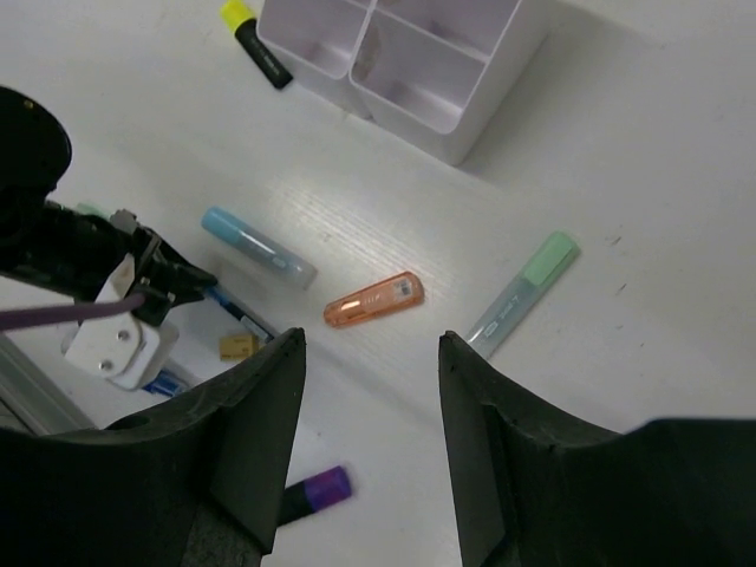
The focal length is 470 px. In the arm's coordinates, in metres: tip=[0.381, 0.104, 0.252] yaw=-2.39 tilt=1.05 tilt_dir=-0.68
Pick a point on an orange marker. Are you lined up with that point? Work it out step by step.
Orange marker: at (399, 292)
Spot straight below the gripper: (452, 350)
Gap right in the image ≈ -0.040 m
Gap up in the image ≈ 0.047 m
Image right, in the arm's axes = (cos(yaw), sin(yaw)) = (cos(-2.39), sin(-2.39)) = (-0.731, -0.683)
Image up, in the arm's axes = (-sin(yaw), cos(yaw)) = (0.683, -0.731)
Move = gap right × image right + gap up × image up = -0.040 × (-0.731, -0.683) + 0.047 × (0.683, -0.731) = (0.061, -0.007) m
New position = tip + move = (0.381, 0.104) + (0.061, -0.007) = (0.442, 0.097) m
Length of the move = √(0.061² + (-0.007)²) = 0.061 m
Lined up (within 0.02 m)? 0.061 ≥ 0.02, so no
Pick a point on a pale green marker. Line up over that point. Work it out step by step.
Pale green marker: at (555, 256)
Spot straight below the gripper: (452, 350)
Gap right in the image ≈ 0.081 m
Gap up in the image ≈ 0.071 m
Image right, in the arm's axes = (cos(yaw), sin(yaw)) = (cos(-2.39), sin(-2.39)) = (-0.731, -0.683)
Image up, in the arm's axes = (-sin(yaw), cos(yaw)) = (0.683, -0.731)
Move = gap right × image right + gap up × image up = 0.081 × (-0.731, -0.683) + 0.071 × (0.683, -0.731) = (-0.011, -0.107) m
New position = tip + move = (0.381, 0.104) + (-0.011, -0.107) = (0.370, -0.003) m
Length of the move = √((-0.011)² + (-0.107)²) = 0.108 m
Already lined up (within 0.02 m)? 0.108 ≥ 0.02, so no
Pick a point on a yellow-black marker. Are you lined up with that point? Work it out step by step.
Yellow-black marker: at (240, 18)
Spot straight below the gripper: (452, 350)
Gap right in the image ≈ -0.195 m
Gap up in the image ≈ 0.315 m
Image right, in the arm's axes = (cos(yaw), sin(yaw)) = (cos(-2.39), sin(-2.39)) = (-0.731, -0.683)
Image up, in the arm's axes = (-sin(yaw), cos(yaw)) = (0.683, -0.731)
Move = gap right × image right + gap up × image up = -0.195 × (-0.731, -0.683) + 0.315 × (0.683, -0.731) = (0.358, -0.097) m
New position = tip + move = (0.381, 0.104) + (0.358, -0.097) = (0.739, 0.007) m
Length of the move = √(0.358² + (-0.097)²) = 0.371 m
Lined up (within 0.02 m)? 0.371 ≥ 0.02, so no
